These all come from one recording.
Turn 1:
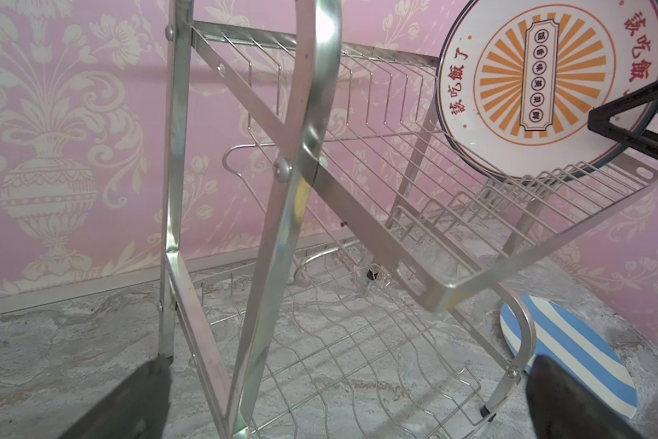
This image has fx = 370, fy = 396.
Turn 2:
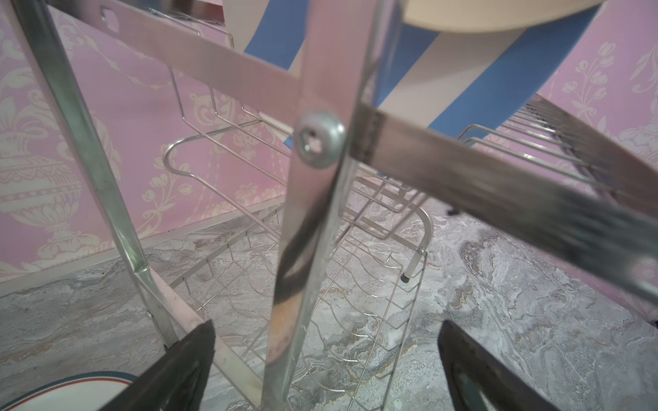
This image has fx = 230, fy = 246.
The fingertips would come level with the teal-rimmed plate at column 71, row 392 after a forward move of 6 centimeters.
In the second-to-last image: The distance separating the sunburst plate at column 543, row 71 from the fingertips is 34 centimeters.
